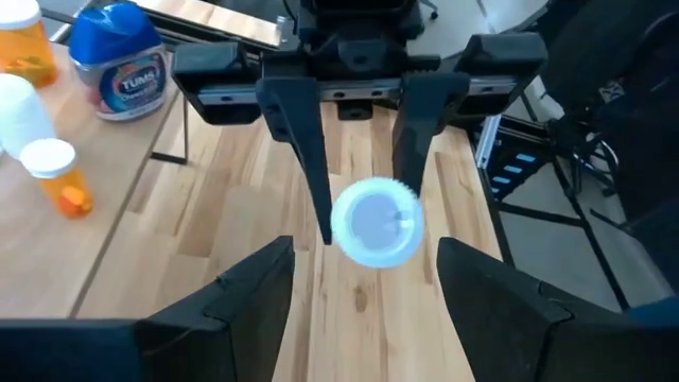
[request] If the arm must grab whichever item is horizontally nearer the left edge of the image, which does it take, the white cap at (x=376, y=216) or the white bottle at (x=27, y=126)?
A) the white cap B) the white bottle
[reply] B
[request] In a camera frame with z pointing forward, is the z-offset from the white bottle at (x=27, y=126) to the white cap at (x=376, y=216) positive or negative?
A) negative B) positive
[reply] A
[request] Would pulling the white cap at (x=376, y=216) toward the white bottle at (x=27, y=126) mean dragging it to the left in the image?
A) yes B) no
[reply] A
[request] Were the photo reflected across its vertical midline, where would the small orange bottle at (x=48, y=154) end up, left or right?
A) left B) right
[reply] B
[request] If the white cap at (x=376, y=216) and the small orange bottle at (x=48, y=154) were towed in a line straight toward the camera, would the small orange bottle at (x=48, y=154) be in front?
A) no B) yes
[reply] A
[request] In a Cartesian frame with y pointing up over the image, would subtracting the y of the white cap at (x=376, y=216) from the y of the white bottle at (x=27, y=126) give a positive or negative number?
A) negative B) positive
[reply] B
